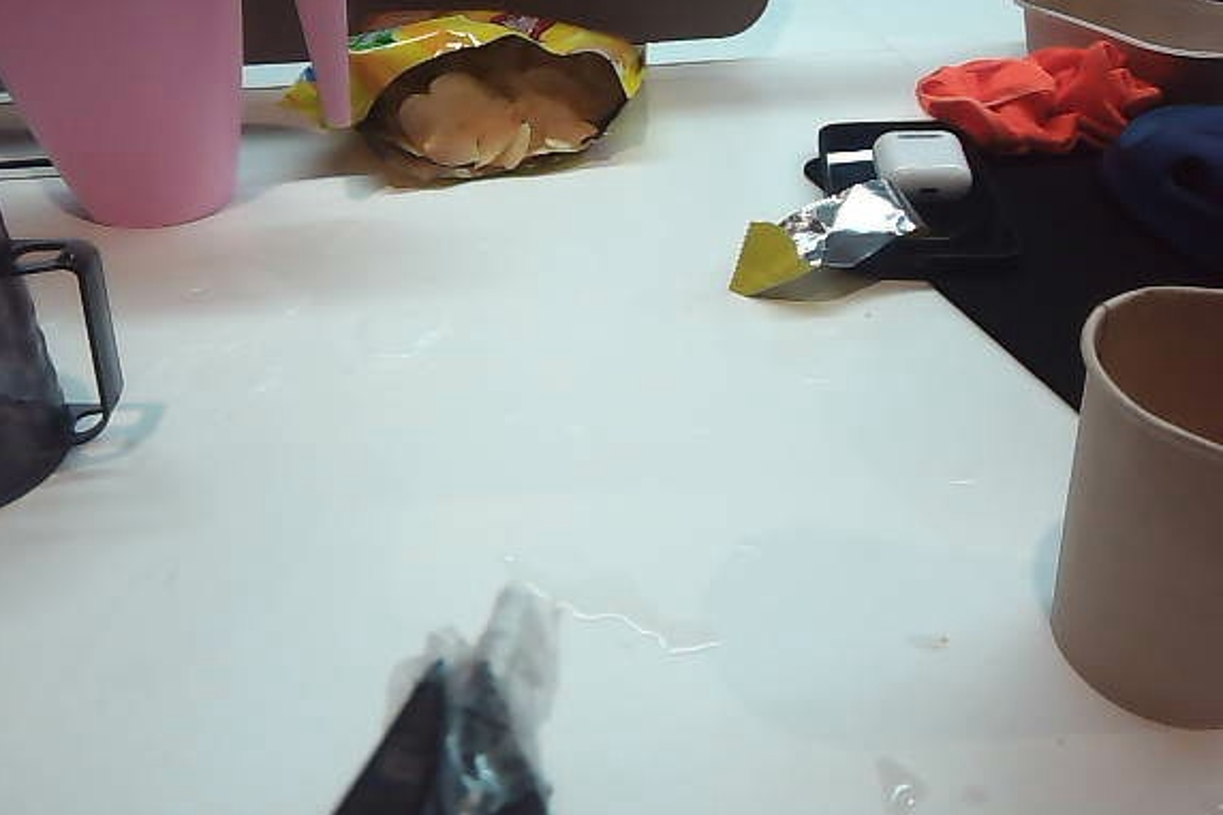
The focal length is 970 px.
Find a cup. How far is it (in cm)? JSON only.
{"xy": [1140, 572], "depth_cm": 23.3}
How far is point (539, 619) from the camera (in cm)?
29.3
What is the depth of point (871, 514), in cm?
32.5
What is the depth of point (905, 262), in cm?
44.8
